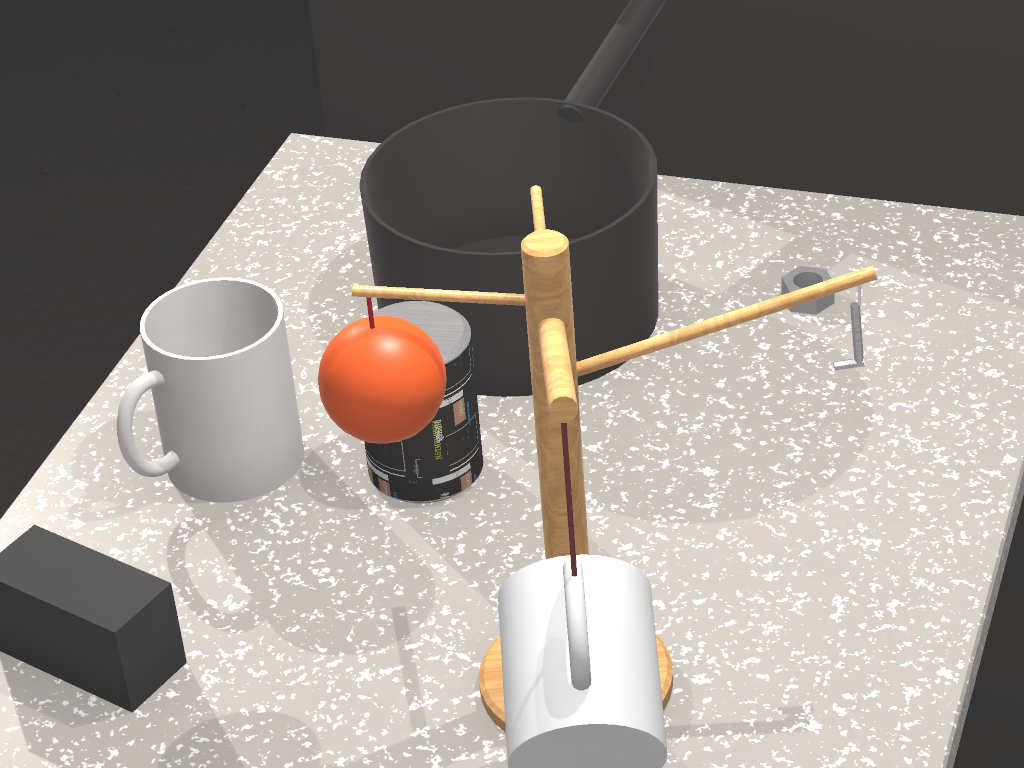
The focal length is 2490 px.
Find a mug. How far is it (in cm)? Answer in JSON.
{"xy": [581, 666], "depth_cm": 122.9}
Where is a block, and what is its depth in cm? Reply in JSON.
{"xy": [88, 618], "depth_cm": 141.3}
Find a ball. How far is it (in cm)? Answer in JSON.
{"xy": [382, 379], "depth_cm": 126.2}
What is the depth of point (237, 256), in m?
1.820
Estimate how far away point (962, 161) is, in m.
1.883
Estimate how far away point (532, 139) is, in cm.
176.3
